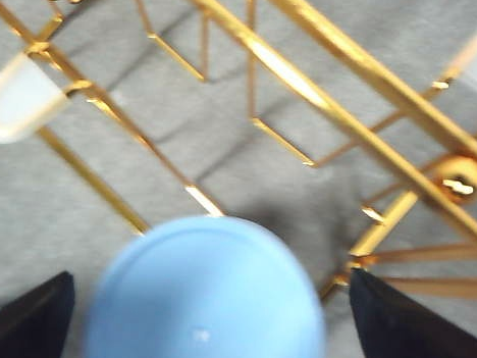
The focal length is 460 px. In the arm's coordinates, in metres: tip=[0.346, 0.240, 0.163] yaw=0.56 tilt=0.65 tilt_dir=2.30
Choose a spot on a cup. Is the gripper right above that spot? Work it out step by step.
Cup: at (205, 329)
Where the gripper would land: (218, 286)
Gap right in the image ≈ -0.004 m
Gap up in the image ≈ -0.012 m
Image right, in the arm's axes = (cos(yaw), sin(yaw)) = (cos(0.56), sin(0.56)) = (0.847, 0.531)
Image up, in the arm's axes = (-sin(yaw), cos(yaw)) = (-0.531, 0.847)
Move = gap right · image right + gap up · image up = -0.004 · (0.847, 0.531) + (-0.012) · (-0.531, 0.847) = (0.003, -0.012) m
Target = tip + move = (0.346, 0.240) + (0.003, -0.012) = (0.349, 0.228) m
Distance to move = √(0.003² + (-0.012)²) = 0.012 m
Lined up (within 0.02 m)? 0.012 < 0.02, so yes
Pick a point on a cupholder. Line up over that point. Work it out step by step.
Cupholder: at (305, 85)
Where the gripper would land: (218, 286)
Gap right in the image ≈ 0.022 m
Gap up in the image ≈ 0.039 m
Image right, in the arm's axes = (cos(yaw), sin(yaw)) = (cos(0.56), sin(0.56)) = (0.847, 0.531)
Image up, in the arm's axes = (-sin(yaw), cos(yaw)) = (-0.531, 0.847)
Move = gap right · image right + gap up · image up = 0.022 · (0.847, 0.531) + 0.039 · (-0.531, 0.847) = (-0.002, 0.045) m
Target = tip + move = (0.346, 0.240) + (-0.002, 0.045) = (0.344, 0.285) m
Distance to move = √((-0.002)² + 0.045²) = 0.045 m
Lined up to begin with (within 0.02 m)? 0.045 ≥ 0.02, so no
